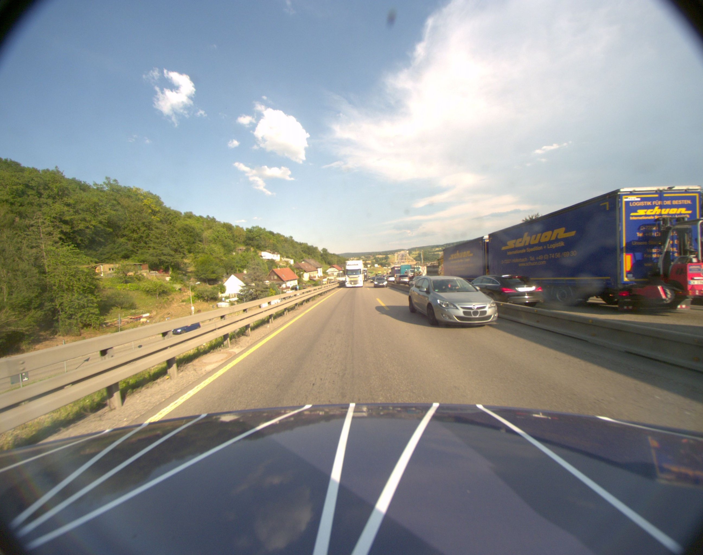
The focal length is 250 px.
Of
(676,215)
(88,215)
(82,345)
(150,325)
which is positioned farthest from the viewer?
(88,215)

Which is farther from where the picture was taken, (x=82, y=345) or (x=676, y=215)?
(x=82, y=345)

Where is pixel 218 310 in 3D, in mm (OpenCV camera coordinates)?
(-26201, 5991, 48023)

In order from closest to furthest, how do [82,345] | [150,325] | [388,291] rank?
[388,291]
[82,345]
[150,325]

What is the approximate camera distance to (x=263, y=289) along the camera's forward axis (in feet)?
195

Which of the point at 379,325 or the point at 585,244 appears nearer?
the point at 379,325

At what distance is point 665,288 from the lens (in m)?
7.45

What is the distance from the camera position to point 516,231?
42.9ft

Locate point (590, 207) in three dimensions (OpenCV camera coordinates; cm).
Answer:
(869, -265, 903)

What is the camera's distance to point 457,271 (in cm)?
2098

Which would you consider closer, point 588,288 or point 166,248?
point 588,288

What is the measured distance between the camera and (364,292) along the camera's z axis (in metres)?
24.9

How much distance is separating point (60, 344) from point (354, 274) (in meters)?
34.2

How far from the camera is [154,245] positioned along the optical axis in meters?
61.7

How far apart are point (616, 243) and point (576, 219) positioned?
1804 mm

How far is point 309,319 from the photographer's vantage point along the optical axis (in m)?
9.97

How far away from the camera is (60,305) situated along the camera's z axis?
3062 centimetres

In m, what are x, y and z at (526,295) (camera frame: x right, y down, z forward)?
(6.47, 0.58, 9.18)

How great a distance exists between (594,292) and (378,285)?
24.9m

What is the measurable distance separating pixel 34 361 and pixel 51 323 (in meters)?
11.0

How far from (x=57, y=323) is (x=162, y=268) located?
1478 inches

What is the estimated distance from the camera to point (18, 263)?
92.2 ft

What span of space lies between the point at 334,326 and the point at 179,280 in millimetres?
69488
